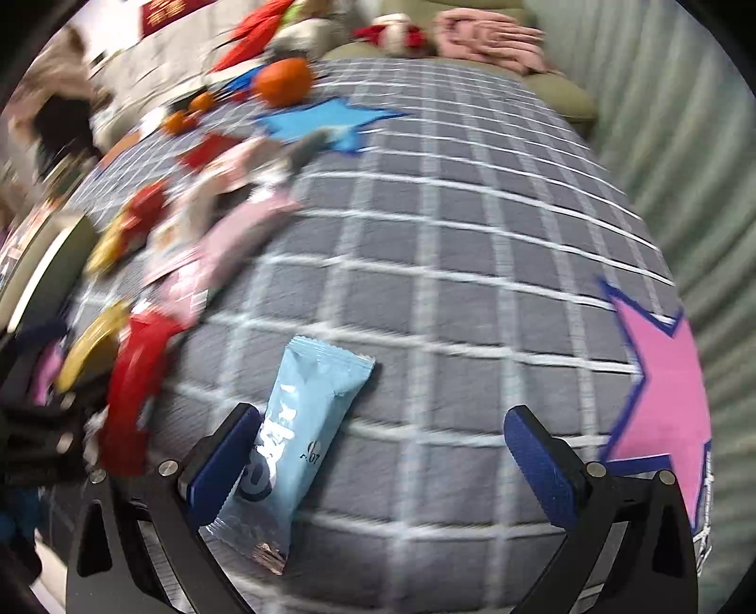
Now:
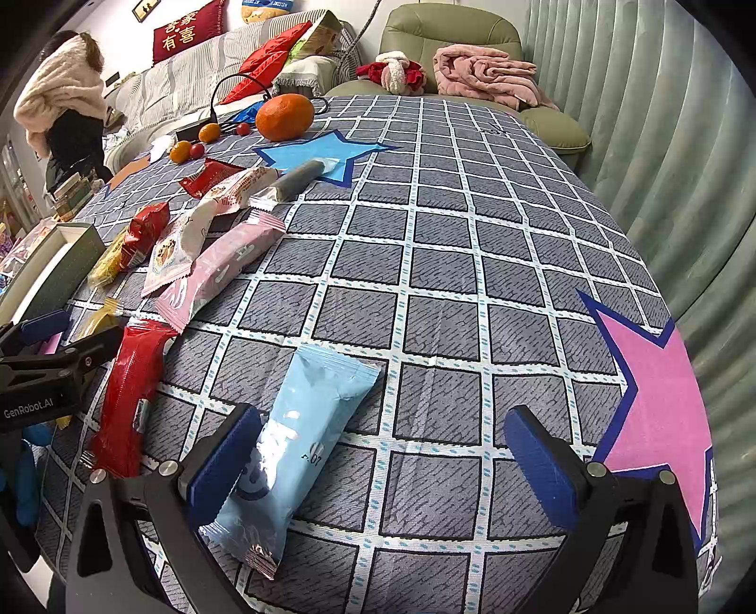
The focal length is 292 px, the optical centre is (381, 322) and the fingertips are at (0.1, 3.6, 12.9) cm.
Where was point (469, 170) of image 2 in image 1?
[481, 140]
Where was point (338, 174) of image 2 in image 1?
[344, 144]
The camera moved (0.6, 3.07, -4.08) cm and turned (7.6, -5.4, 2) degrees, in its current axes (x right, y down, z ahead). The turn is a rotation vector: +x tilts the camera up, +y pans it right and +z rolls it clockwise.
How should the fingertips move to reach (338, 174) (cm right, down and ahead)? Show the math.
Same point in image 1: (344, 144)
Lens distortion: too large to triangulate
Depth by eye ~ 23.1 cm
Right of the camera ~ -3.8 cm
Down from the camera ~ -13.0 cm
Offset = (right, down, depth) - fingertips = (-3.8, -13.0, 23.1) - (0.1, 3.6, 12.9) = (-3.9, -16.6, 10.2) cm
Is that point where the fingertips would close? no
